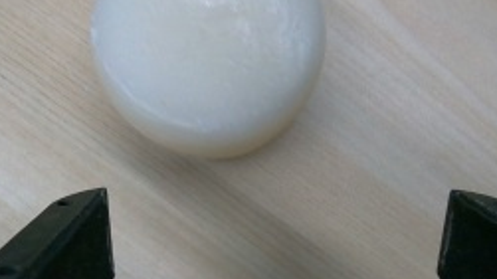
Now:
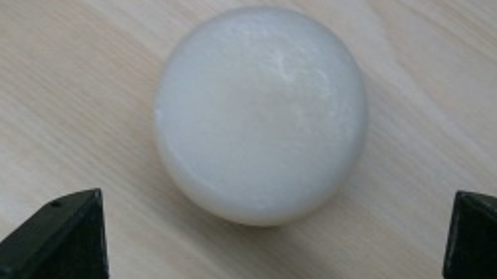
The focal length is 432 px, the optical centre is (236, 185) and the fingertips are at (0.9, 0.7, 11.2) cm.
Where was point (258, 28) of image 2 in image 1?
out of view
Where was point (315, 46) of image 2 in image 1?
out of view
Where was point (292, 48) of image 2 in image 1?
out of view
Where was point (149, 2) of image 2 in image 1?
out of view
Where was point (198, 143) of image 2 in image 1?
[136, 62]
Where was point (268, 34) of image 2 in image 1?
out of view
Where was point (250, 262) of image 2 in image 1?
[209, 201]
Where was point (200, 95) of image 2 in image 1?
[137, 11]
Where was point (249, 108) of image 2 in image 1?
[191, 24]
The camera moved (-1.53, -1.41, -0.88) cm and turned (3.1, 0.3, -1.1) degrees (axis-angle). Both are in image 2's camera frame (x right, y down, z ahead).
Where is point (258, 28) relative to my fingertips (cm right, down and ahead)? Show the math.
Same point in image 1: out of view, so can't triangulate
Estimated depth ~ 12.4 cm
Right of the camera = (x - centre x) * depth / focal length = (258 - 236) * 12.4 / 432 = 0.6 cm
Down from the camera = (y - centre y) * depth / focal length = (28 - 185) * 12.4 / 432 = -4.5 cm
From the fingertips = (right, down, depth) - fingertips = (0.6, -4.5, 12.4) - (0.9, 0.7, 11.2) = (-0.3, -5.2, 1.2) cm
Is that point where the fingertips would close? no
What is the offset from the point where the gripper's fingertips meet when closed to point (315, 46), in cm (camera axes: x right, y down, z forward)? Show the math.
Same point in image 1: out of view, so can't triangulate
Estimated depth ~ 12.4 cm
Right of the camera = (x - centre x) * depth / focal length = (315 - 236) * 12.4 / 432 = 2.3 cm
Down from the camera = (y - centre y) * depth / focal length = (46 - 185) * 12.4 / 432 = -4.0 cm
From the fingertips = (right, down, depth) - fingertips = (2.3, -4.0, 12.4) - (0.9, 0.7, 11.2) = (1.4, -4.7, 1.2) cm
Is that point where the fingertips would close? no
